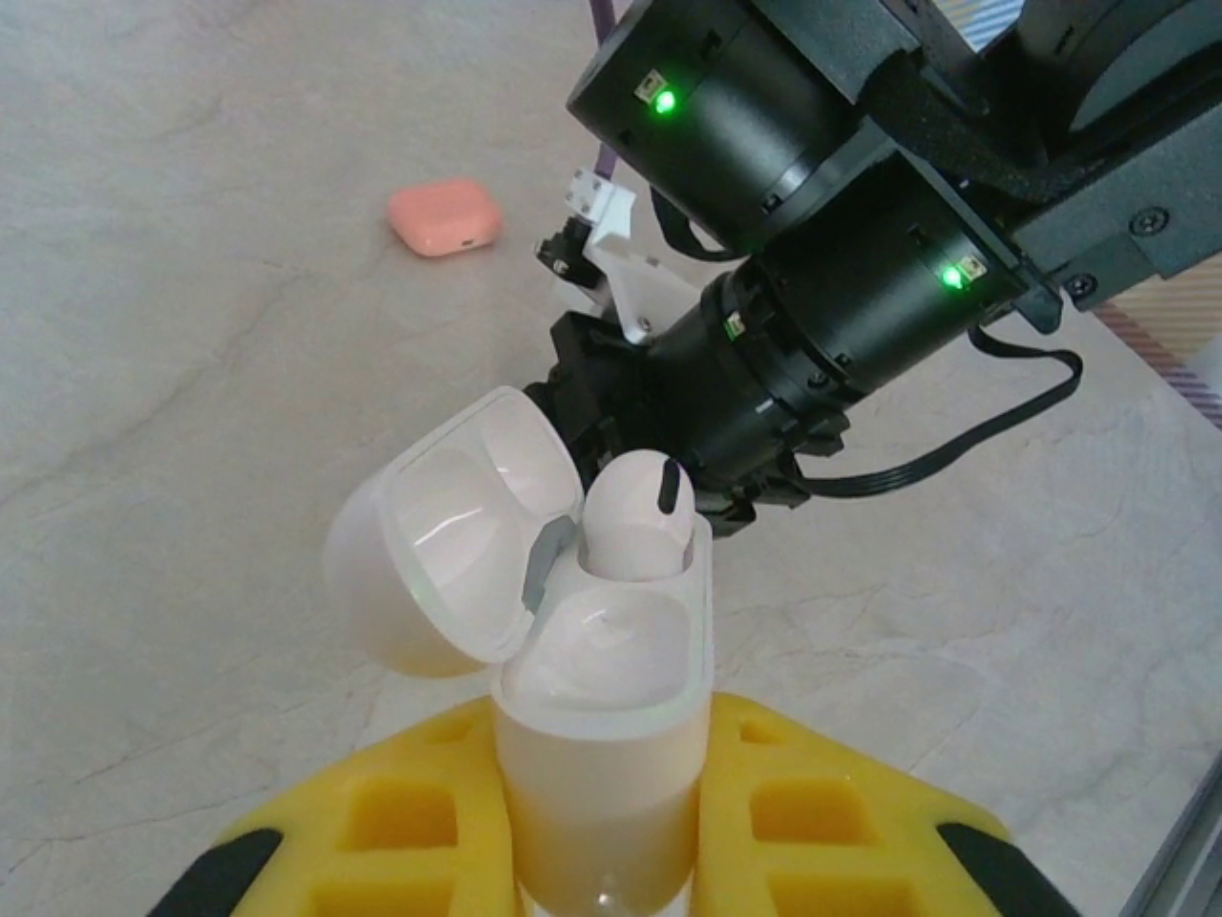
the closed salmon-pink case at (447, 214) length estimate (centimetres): 6.2
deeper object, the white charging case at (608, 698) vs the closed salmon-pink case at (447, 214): closed salmon-pink case
